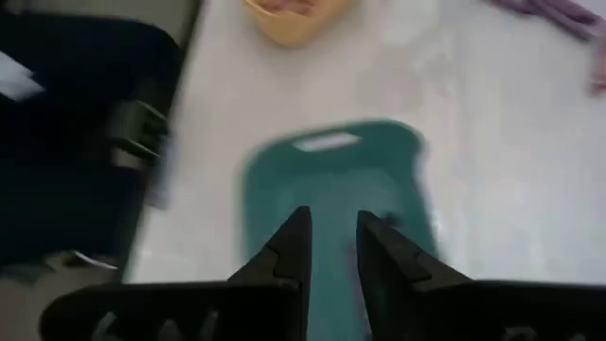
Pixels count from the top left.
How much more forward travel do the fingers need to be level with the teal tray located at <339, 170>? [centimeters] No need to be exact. Approx. 18 cm
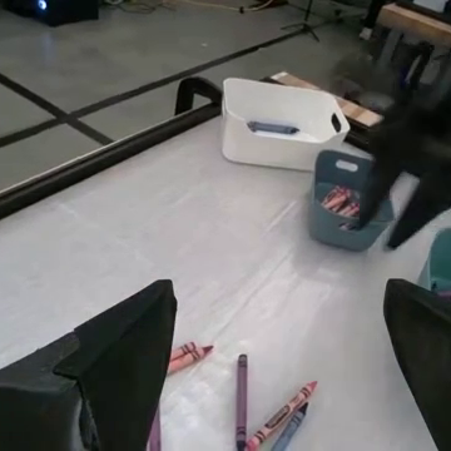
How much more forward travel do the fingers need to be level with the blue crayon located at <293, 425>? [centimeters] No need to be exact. Approx. 18 cm
